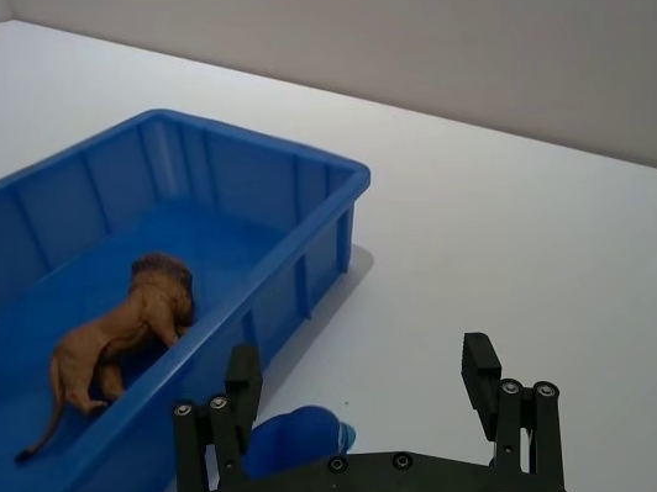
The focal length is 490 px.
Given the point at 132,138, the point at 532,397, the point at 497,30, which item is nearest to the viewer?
the point at 532,397

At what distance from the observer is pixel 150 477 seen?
0.204 meters

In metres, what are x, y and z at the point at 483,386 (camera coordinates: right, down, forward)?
(0.049, 0.045, 0.154)

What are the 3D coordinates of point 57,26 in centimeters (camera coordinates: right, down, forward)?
(-40.4, -32.8, 72.3)

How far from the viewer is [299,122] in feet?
1.636

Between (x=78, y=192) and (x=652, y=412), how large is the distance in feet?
1.174

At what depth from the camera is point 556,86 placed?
0.446m

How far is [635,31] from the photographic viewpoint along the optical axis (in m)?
0.389

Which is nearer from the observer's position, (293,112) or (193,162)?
(193,162)

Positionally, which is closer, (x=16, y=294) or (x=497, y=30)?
(x=16, y=294)

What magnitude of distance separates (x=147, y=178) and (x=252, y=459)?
232 millimetres

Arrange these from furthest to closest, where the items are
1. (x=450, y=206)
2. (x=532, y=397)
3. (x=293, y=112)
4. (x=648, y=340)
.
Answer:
(x=293, y=112) > (x=450, y=206) > (x=648, y=340) > (x=532, y=397)

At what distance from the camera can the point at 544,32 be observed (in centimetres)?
42.4

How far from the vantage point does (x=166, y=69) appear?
0.603 metres

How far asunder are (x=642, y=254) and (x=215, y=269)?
30.6cm

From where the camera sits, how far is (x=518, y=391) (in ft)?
0.484

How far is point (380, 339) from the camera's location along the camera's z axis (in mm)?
290

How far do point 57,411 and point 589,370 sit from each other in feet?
0.910

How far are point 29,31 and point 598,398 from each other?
826 mm

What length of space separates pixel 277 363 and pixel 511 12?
372 millimetres

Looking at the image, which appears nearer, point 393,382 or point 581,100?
point 393,382

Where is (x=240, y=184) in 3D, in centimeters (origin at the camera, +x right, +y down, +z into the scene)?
(-6.2, -4.4, 34.6)

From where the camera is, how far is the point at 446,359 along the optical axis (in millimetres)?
279
